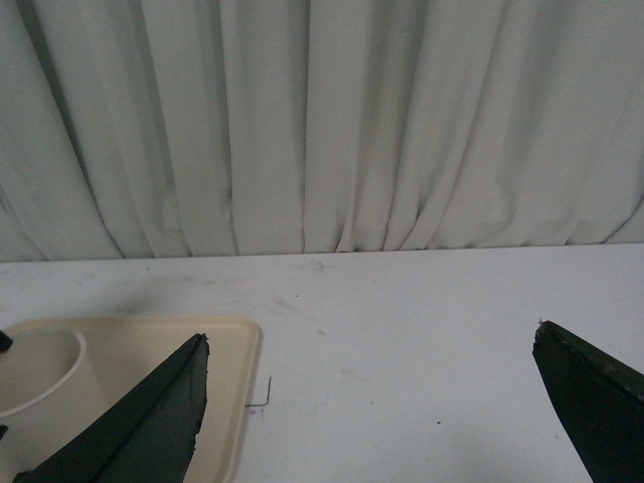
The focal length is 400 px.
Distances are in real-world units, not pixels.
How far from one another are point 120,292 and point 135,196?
0.14 m

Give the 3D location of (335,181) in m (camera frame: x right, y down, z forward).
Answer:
(0.018, -0.087, 0.542)

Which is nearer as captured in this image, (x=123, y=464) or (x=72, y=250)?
(x=123, y=464)

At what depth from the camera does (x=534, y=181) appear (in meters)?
0.57

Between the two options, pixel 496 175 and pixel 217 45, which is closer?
pixel 217 45

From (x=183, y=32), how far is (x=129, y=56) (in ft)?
0.23

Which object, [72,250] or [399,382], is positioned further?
[72,250]

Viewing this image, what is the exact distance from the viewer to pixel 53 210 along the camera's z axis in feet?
1.81

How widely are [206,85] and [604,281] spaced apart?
1.951ft

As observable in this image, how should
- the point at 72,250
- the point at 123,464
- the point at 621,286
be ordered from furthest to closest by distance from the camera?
1. the point at 72,250
2. the point at 621,286
3. the point at 123,464

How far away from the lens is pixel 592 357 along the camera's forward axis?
0.265ft

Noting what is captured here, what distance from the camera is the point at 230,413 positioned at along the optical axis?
0.38m

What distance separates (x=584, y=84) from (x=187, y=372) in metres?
0.58

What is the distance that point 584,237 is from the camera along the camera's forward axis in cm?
64.2

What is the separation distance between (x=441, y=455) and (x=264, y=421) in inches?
6.39

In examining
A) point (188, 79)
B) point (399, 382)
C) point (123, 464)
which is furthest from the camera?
point (188, 79)

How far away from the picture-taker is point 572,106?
0.50 meters

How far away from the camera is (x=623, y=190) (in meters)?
0.58

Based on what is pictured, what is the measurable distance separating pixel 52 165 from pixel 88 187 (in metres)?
0.05

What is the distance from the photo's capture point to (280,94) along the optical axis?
478 mm

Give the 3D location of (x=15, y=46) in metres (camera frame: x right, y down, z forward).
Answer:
(-0.331, -0.216, 0.430)

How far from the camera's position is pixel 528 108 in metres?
0.51

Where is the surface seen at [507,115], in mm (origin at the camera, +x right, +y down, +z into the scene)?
(237, -168, 510)
